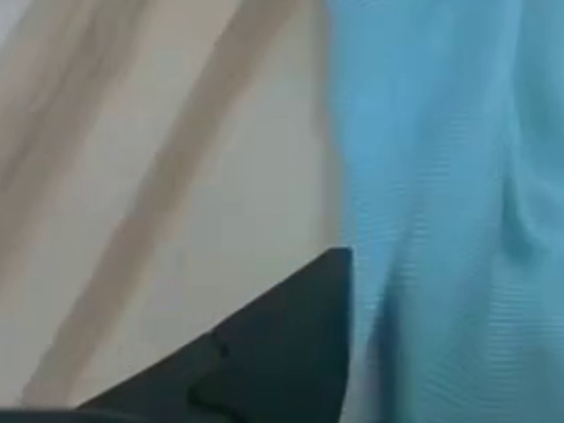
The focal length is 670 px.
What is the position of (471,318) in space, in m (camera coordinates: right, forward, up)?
(0.041, 0.143, -0.023)

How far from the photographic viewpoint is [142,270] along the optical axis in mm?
155

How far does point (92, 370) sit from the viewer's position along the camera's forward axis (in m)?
0.153

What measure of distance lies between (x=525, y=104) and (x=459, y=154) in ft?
0.067

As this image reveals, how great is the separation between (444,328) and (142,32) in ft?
0.317

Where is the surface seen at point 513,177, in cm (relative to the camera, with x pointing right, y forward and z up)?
(5.2, 14.5, 0.7)

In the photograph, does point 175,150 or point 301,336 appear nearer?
point 301,336

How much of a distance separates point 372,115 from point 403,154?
1.2 cm

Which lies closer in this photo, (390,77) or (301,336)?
(301,336)

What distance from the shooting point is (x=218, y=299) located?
5.98 inches

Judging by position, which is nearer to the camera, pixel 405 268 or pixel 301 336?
pixel 301 336

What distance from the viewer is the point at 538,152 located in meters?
0.147

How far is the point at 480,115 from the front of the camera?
147 mm

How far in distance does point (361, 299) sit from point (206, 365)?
0.266 ft

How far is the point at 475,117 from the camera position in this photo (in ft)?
0.484

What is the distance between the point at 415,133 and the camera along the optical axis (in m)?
0.150

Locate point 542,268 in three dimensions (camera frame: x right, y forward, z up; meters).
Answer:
(0.057, 0.142, -0.013)

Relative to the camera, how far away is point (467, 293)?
0.144 metres

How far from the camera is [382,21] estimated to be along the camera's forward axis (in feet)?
0.509

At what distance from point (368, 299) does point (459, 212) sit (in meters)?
0.028

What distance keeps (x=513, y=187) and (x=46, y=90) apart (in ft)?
0.352
